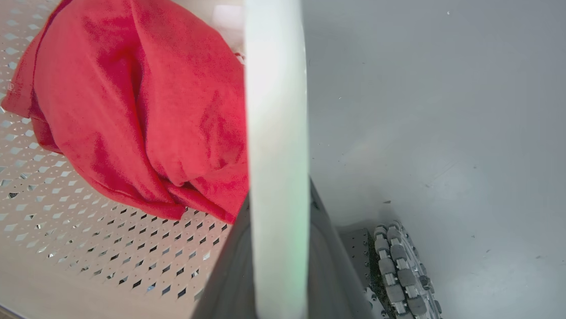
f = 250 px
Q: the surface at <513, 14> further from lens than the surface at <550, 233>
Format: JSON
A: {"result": false}
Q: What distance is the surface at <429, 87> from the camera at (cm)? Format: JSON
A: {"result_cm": 38.7}
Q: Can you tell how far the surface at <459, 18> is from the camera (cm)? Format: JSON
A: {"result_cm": 35.1}
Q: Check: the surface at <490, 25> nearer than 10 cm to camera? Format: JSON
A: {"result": false}
